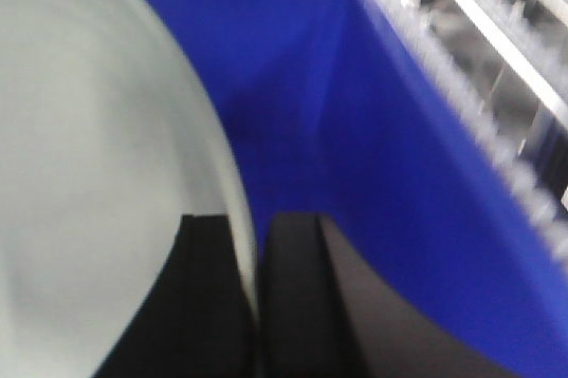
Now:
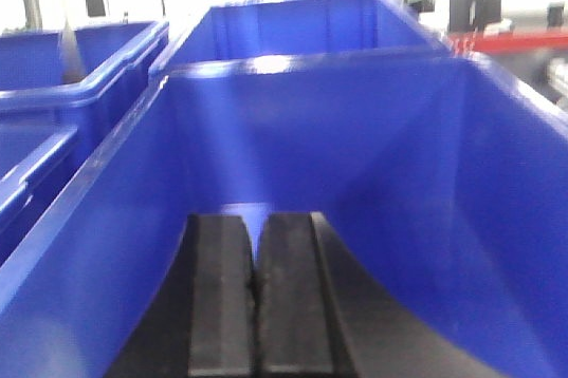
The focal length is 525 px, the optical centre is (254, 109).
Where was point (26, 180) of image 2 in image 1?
out of view
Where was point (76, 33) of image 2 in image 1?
out of view
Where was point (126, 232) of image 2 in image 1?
out of view
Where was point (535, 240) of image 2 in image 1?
[405, 253]
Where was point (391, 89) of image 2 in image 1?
[258, 19]
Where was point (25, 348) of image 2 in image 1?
out of view
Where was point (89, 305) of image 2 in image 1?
out of view
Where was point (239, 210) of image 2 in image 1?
[59, 160]
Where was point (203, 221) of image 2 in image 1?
on the gripper
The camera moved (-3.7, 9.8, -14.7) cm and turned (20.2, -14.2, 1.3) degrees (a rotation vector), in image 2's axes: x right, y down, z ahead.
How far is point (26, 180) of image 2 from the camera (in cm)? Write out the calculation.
In image 1: out of view, so can't triangulate
Depth ≈ 38.9 cm
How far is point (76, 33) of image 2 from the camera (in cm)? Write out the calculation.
In image 1: out of view, so can't triangulate
Depth ≈ 80.9 cm
